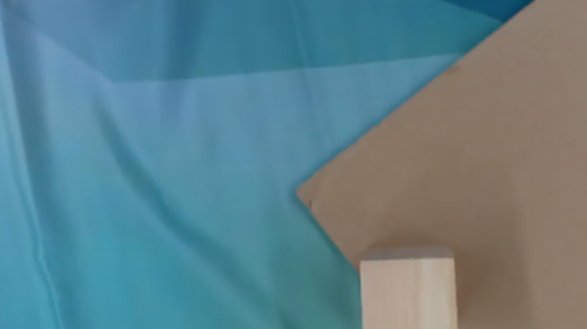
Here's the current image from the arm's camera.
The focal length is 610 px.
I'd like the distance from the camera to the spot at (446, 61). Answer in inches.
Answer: Estimated at 17.0 in.
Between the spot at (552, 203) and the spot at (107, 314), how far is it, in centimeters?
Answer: Roughly 33.5 cm.
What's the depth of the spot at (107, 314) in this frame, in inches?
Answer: Maybe 18.5 in.
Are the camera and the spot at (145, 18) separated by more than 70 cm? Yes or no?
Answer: no
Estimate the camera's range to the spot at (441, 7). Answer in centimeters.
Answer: It's about 43.3 cm away.
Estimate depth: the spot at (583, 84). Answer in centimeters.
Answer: Estimated at 40.9 cm.
